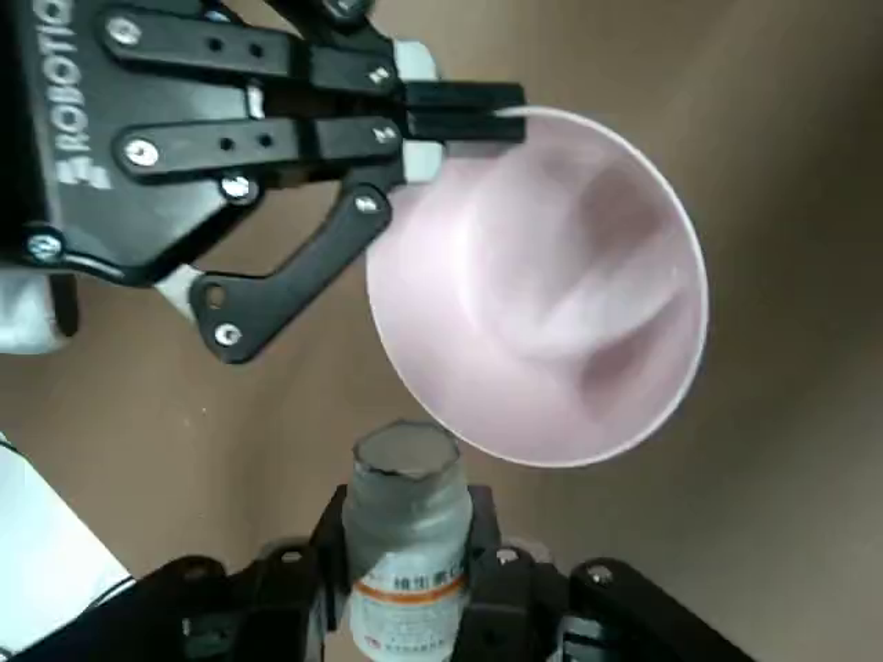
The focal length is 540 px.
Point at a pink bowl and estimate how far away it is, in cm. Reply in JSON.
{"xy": [538, 286], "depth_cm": 22.2}
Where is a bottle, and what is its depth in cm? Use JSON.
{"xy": [409, 502], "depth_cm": 12.2}
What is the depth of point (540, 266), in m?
0.221
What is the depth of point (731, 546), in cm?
33.4
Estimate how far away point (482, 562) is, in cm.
10.7
